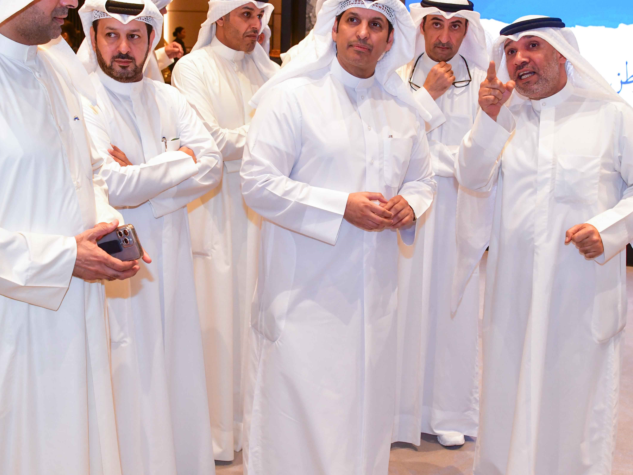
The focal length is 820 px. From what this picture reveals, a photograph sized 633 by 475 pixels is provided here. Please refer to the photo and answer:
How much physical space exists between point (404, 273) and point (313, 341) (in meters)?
1.07

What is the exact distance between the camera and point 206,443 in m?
3.11

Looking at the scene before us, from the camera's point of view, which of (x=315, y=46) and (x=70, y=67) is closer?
(x=70, y=67)

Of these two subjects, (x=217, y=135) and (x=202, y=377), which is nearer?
(x=202, y=377)

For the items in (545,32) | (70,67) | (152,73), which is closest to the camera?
(70,67)

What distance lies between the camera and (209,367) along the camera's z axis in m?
3.62

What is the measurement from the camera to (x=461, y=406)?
12.8ft

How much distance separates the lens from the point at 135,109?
3.05 m

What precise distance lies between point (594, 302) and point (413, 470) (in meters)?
1.23

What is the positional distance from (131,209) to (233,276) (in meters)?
0.90

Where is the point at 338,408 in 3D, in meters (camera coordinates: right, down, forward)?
(0.07, 0.57, 2.74)

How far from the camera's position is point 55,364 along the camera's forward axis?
6.91ft

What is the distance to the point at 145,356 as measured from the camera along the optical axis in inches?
111

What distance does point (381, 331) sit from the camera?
282 cm

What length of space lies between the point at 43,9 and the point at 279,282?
1156mm

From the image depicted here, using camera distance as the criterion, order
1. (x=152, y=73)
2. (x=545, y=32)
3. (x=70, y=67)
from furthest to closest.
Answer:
(x=152, y=73)
(x=545, y=32)
(x=70, y=67)

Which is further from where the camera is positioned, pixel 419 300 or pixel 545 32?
pixel 419 300

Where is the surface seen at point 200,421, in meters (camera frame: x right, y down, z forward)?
(-0.44, 0.70, 3.09)

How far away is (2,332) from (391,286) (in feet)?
4.41

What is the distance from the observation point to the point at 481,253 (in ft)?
10.8

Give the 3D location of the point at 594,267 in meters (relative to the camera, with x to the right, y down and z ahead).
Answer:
(0.96, 0.10, 2.83)

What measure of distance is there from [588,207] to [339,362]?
1.02m

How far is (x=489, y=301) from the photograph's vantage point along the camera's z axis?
306cm
